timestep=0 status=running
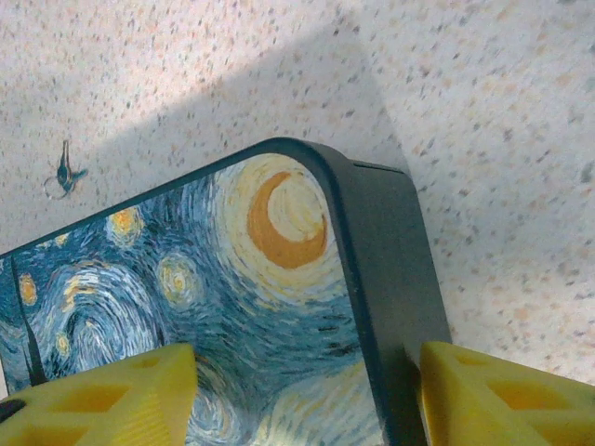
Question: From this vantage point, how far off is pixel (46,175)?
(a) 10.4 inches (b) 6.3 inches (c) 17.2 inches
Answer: a

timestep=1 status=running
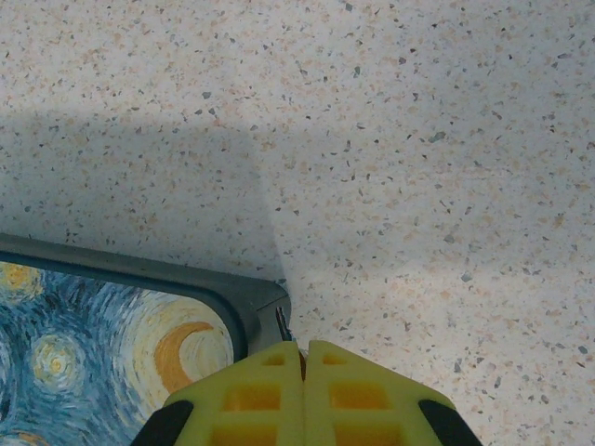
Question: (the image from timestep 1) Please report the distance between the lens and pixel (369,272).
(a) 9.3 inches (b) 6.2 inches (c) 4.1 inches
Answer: b

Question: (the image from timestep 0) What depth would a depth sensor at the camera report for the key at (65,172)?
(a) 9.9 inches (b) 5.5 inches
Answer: a

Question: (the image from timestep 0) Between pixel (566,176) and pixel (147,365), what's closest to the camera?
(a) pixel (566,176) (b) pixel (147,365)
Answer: b

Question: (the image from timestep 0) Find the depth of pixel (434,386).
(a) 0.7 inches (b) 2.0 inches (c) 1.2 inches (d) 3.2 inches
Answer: d

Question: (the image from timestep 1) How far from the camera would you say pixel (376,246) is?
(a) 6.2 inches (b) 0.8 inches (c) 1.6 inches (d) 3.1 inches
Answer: a

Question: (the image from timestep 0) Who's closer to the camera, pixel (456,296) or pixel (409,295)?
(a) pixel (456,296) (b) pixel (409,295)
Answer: b

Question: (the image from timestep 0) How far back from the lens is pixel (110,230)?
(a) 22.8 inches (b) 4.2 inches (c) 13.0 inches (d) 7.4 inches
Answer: b

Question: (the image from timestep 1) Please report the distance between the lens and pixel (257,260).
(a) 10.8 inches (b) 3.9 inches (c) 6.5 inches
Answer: c

